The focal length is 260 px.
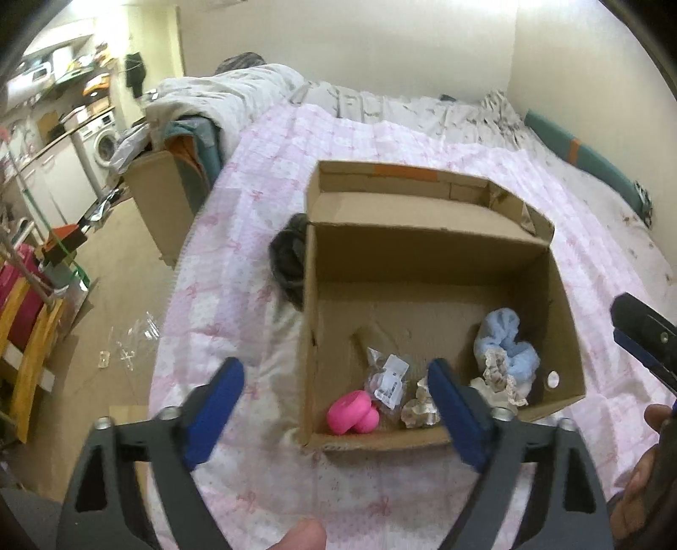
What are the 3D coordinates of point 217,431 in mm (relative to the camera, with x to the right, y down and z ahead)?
(-42, 51, 75)

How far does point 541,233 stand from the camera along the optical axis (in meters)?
0.25

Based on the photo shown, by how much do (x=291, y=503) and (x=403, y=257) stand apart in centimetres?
27.5

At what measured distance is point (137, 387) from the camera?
2.278ft

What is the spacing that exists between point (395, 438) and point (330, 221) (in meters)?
0.20

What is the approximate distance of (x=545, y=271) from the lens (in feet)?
0.79

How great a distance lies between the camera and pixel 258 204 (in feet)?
1.40

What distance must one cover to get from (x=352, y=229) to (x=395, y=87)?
5.115 feet

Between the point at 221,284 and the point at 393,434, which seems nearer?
the point at 393,434

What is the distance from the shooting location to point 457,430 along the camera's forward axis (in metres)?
0.07

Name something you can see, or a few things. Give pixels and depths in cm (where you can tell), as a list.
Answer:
- pink bedspread (237, 237): 36.7 cm
- cardboard box (567, 322)

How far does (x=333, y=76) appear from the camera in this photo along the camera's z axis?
1.16 m

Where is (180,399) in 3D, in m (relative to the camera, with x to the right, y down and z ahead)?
(-0.187, 0.133, 0.252)

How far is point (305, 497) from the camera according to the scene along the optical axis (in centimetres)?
18.4

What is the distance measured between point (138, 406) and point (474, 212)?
0.90m

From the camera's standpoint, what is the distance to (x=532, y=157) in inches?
29.88

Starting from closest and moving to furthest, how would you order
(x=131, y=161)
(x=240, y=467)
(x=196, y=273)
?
1. (x=240, y=467)
2. (x=196, y=273)
3. (x=131, y=161)

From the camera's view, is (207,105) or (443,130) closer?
(207,105)
